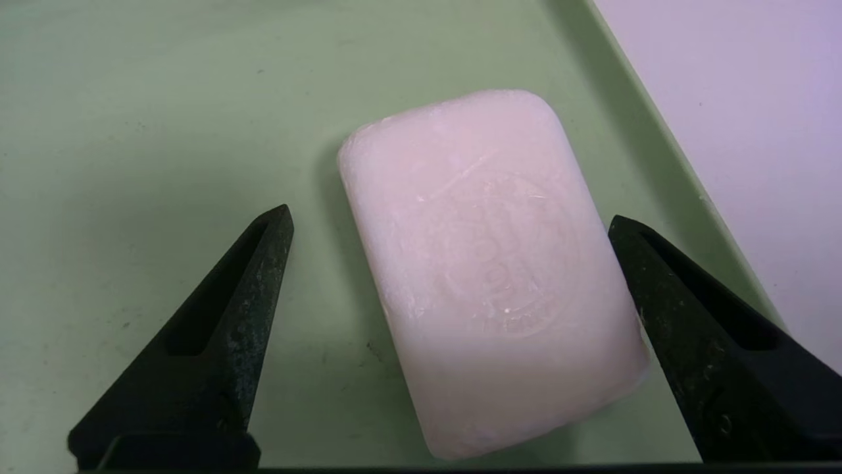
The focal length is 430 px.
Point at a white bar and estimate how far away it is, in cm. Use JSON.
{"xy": [490, 270], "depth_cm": 9.9}
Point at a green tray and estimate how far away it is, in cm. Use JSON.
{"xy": [131, 131], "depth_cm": 12.4}
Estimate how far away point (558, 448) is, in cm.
11.9
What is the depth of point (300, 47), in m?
0.13
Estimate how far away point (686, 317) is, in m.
0.09
